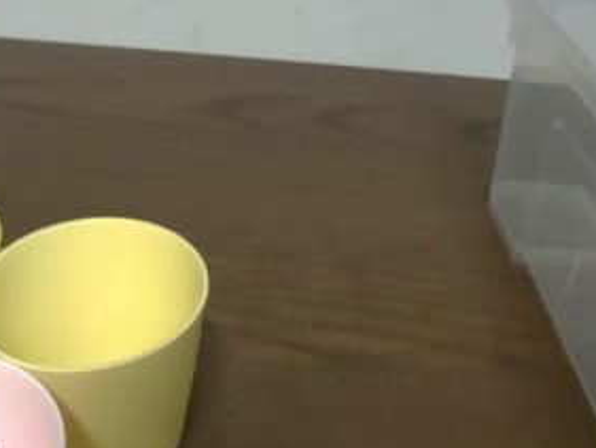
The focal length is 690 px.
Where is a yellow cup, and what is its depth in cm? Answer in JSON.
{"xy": [92, 291], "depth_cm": 27.4}
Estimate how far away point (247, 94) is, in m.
0.55
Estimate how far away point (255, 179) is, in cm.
45.2
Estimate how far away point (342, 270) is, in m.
0.39
